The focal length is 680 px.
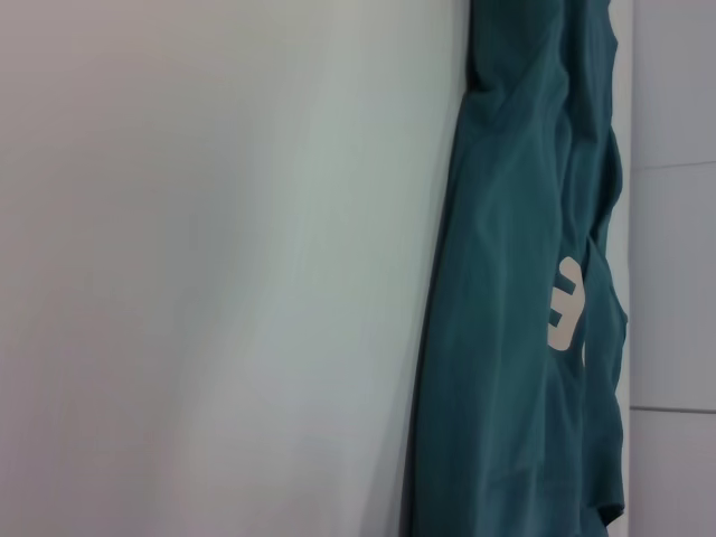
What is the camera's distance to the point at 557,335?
1.343 ft

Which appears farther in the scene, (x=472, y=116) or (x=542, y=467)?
(x=542, y=467)

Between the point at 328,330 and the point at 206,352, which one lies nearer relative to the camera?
the point at 206,352

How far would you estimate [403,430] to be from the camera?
8.39 inches

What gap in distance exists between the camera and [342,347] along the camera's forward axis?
178 millimetres

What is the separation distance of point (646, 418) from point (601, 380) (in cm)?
54.8

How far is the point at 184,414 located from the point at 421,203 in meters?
0.132

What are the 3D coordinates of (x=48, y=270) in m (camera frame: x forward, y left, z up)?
(0.100, 0.044, 0.001)

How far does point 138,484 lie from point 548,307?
0.826 feet

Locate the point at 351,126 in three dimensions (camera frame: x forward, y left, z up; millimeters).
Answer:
(186, 0, 40)

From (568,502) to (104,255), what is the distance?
31.5 centimetres

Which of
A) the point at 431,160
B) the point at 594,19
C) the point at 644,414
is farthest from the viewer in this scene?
the point at 644,414

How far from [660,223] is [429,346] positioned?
0.915m

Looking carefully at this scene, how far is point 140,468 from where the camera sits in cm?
11.3

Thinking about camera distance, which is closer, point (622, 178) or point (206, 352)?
point (206, 352)

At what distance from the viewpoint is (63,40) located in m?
0.102

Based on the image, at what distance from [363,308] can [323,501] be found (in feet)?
0.171

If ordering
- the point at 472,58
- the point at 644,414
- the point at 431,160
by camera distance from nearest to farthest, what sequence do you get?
the point at 431,160 < the point at 472,58 < the point at 644,414

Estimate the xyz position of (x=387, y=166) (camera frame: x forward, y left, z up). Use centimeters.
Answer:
(20.8, -1.1, 3.3)

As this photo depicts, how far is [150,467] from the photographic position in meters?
0.115

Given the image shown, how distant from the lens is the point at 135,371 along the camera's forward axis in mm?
113

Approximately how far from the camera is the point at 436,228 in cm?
24.6

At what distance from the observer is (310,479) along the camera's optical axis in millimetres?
161
